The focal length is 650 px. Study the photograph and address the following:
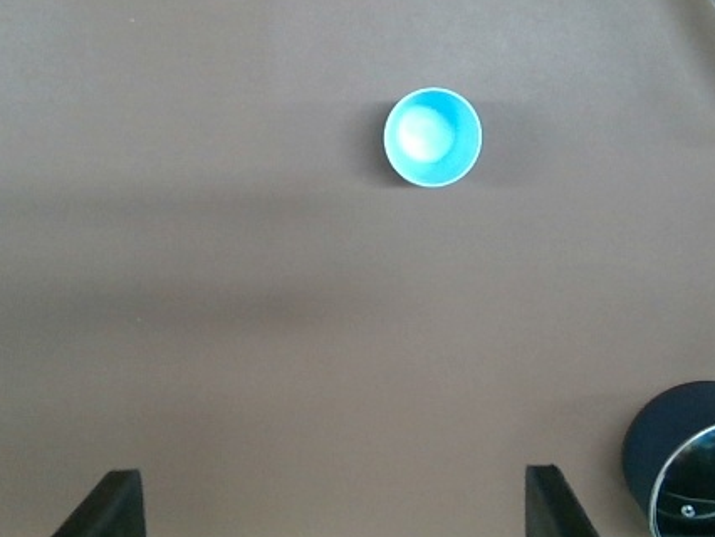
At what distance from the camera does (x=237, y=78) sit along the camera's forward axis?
22.63 inches

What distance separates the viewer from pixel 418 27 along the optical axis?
0.558 metres

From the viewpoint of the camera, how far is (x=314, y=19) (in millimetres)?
559

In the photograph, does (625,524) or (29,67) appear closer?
(29,67)

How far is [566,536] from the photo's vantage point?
118 millimetres

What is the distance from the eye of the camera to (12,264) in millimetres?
627

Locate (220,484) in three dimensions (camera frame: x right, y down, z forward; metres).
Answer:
(-0.140, 0.221, 0.681)

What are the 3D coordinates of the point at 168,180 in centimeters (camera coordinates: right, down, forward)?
(-17.3, -8.2, 60.0)

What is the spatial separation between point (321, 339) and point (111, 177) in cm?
24.7

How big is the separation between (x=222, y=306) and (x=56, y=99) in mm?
240

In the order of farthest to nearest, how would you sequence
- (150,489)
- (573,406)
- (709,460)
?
(150,489) > (573,406) > (709,460)

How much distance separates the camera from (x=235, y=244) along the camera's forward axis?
613mm

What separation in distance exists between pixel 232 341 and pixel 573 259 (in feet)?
1.099

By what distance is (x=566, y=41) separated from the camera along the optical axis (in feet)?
1.819

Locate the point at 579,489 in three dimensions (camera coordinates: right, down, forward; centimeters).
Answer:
(22.8, 22.6, 66.6)

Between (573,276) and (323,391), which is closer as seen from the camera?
(573,276)

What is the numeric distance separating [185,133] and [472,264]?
29.0 cm

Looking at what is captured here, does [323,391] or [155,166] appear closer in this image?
[155,166]

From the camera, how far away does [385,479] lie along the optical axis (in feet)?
2.201

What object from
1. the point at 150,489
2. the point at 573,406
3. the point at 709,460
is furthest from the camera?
the point at 150,489

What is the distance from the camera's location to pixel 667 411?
0.608 m

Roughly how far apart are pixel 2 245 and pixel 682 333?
65.6 centimetres

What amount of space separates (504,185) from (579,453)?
0.286 meters
